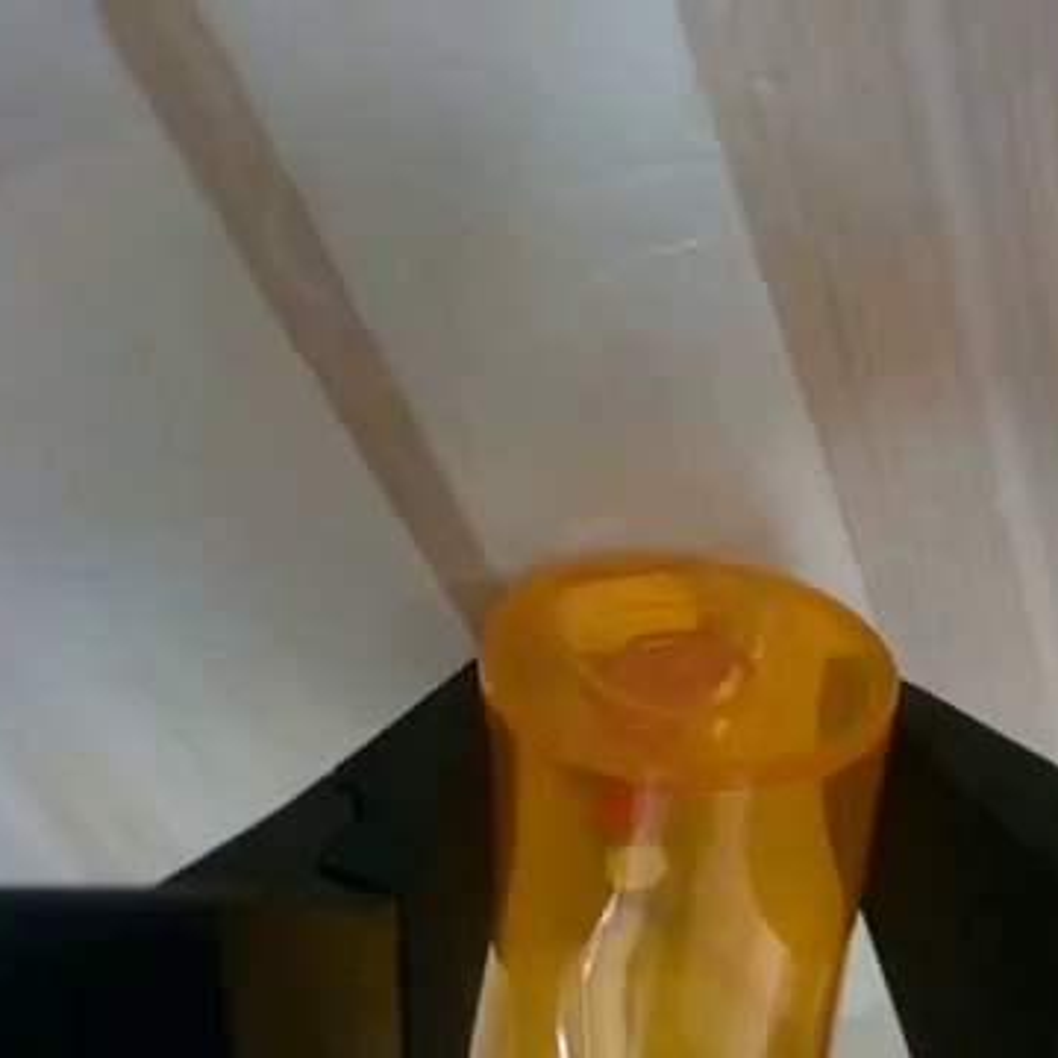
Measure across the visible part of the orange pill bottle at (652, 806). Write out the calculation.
Actual span ≈ 3.3 cm
Edge pixels: (497, 803), (873, 811)
Apparent span = √((873 − 497)² + (811 − 803)²) = 376 px
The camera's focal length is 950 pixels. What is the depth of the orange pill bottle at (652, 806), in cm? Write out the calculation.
Distance from the camera = focal length × actual span / apparent span = 950 × 3.3 / 376 = 8.3 cm
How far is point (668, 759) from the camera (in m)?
0.081
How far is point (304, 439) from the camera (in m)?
0.086
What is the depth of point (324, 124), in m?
0.075
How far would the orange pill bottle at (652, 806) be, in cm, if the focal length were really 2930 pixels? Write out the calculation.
Distance from the camera = focal length × actual span / apparent span = 2930 × 3.3 / 376 = 25.7 cm
